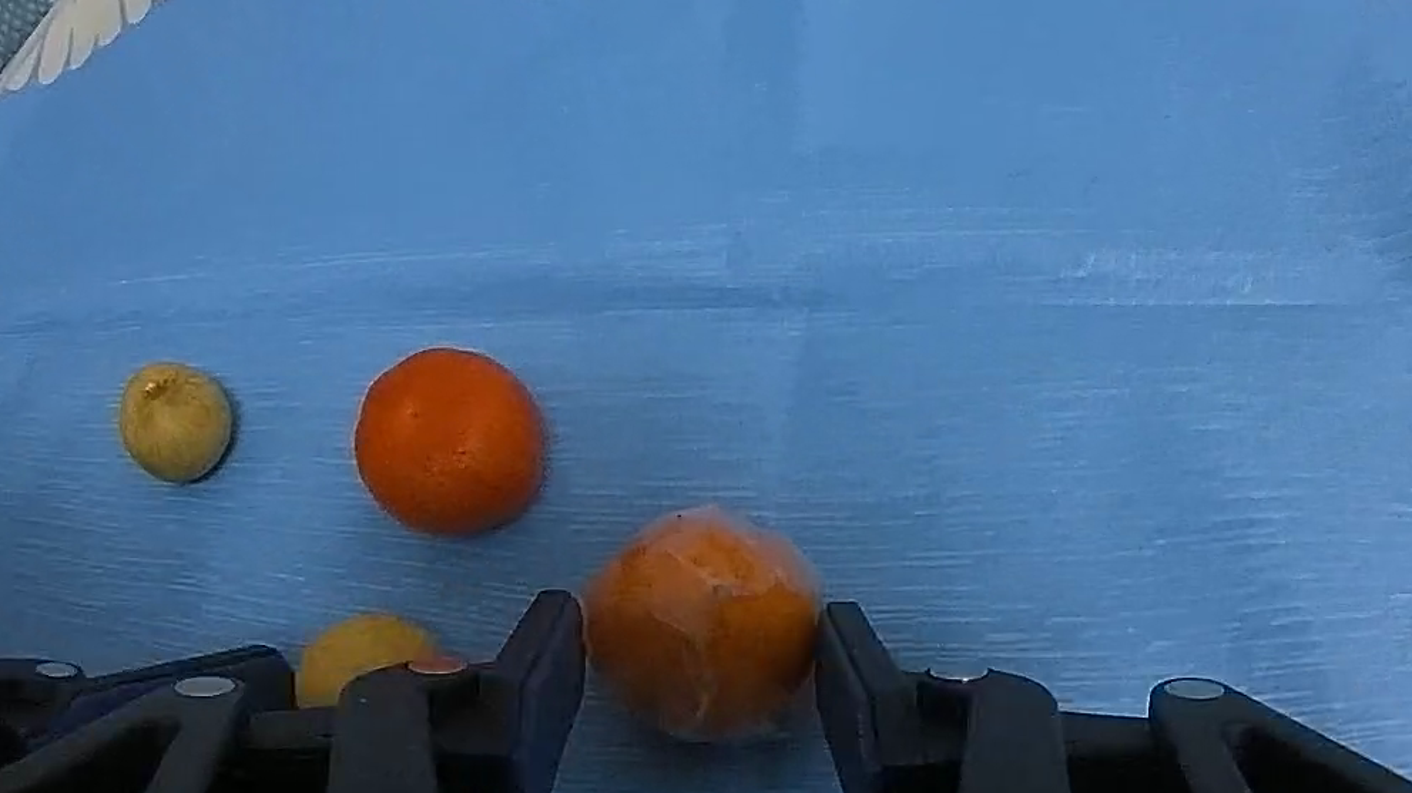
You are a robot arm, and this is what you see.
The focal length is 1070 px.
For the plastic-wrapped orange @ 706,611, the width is 0.04 metres.
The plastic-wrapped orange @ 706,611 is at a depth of 0.16 metres.
